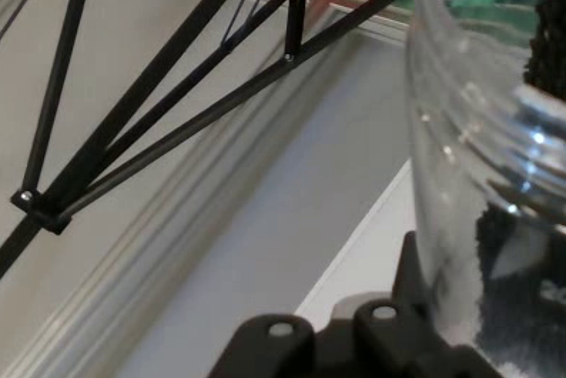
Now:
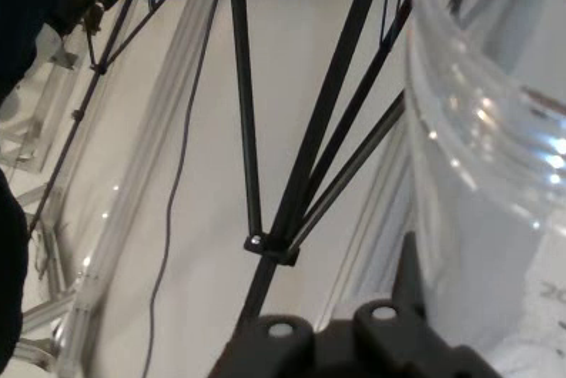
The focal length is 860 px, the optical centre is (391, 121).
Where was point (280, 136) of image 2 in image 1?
[83, 105]
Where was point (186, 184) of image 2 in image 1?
out of view
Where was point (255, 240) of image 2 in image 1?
[26, 196]
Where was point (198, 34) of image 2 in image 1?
out of view
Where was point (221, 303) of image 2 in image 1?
out of view
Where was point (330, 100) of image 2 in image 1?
[152, 81]
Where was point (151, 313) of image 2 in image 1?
out of view
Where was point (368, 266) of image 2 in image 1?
[135, 260]
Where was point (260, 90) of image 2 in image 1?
[77, 53]
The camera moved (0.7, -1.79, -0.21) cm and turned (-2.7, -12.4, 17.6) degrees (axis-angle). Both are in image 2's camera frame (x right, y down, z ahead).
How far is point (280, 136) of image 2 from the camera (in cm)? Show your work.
Match in image 1: (83, 105)
Lens distortion: small
Without the rotation = (83, 105) rotated by (2.7, 12.4, -17.6) degrees = (281, 128)
Shift in y = 128 − 136 = -8 px, too small to triangulate
Depth ≈ 167.9 cm
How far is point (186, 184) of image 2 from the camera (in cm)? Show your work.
Match in image 1: out of view, so can't triangulate
Depth ≈ 201.0 cm
